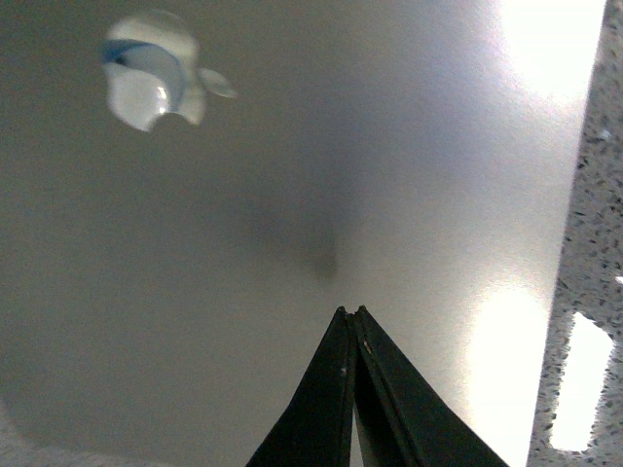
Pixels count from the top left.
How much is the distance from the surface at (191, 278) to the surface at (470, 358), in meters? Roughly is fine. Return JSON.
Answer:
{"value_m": 0.10}
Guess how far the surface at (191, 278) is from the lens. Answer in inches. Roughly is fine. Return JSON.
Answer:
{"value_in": 5}
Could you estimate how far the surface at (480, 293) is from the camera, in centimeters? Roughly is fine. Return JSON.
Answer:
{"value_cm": 12}
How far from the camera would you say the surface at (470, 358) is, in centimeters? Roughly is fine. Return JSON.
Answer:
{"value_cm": 13}
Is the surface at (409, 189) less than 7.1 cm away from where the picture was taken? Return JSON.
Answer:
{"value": false}
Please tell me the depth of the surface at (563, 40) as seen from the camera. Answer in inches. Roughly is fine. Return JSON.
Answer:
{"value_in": 4}
